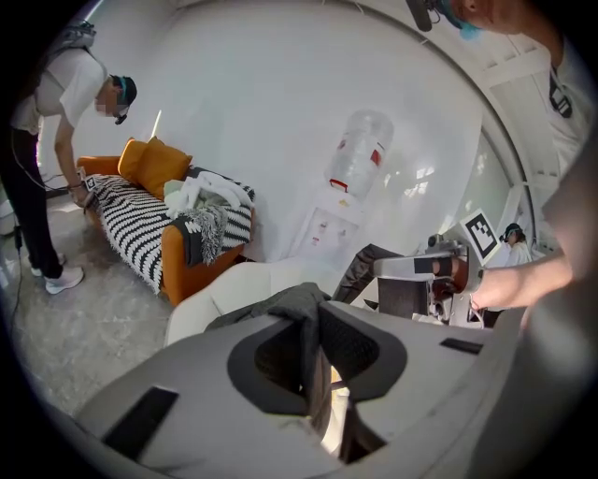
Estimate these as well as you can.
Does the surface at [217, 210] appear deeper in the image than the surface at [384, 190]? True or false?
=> false
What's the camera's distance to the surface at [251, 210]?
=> 920 millimetres
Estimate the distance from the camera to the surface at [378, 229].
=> 993 millimetres
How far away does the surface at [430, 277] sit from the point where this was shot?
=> 133 millimetres
